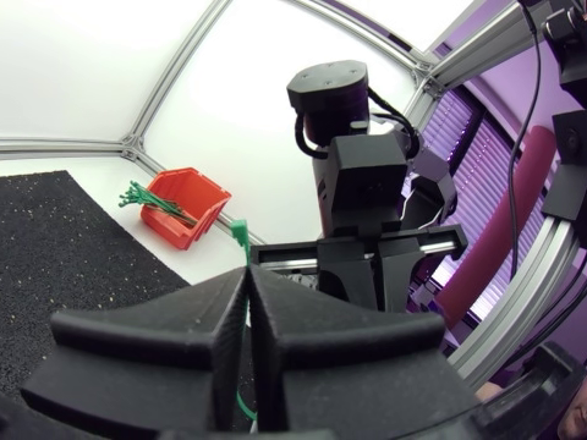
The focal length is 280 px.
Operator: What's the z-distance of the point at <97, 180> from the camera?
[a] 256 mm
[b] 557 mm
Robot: b
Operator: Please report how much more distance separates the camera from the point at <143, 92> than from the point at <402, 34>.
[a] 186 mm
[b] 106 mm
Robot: b
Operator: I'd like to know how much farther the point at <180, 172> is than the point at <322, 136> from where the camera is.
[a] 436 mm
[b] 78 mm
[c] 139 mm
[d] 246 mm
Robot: a
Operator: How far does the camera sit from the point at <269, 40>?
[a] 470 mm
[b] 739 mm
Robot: b
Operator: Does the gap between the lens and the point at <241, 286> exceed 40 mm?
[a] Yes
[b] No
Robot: a
